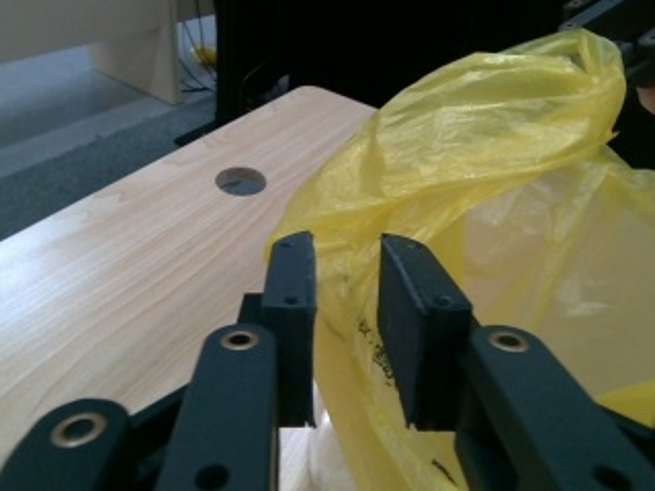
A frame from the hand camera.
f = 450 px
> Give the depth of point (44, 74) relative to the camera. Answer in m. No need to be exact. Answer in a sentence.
The z-distance from the camera to point (44, 74) is 1.9 metres.
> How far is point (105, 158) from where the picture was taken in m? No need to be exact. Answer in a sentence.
The estimated depth of point (105, 158) from the camera is 1.5 metres.
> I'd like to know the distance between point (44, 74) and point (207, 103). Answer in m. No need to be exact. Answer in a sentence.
Point (207, 103) lies at a distance from point (44, 74) of about 0.8 metres.
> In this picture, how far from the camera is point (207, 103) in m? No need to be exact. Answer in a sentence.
In camera coordinates, point (207, 103) has a depth of 2.0 metres.
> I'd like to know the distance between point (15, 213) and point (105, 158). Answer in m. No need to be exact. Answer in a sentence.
Taking depth into account, point (15, 213) and point (105, 158) are 0.4 metres apart.
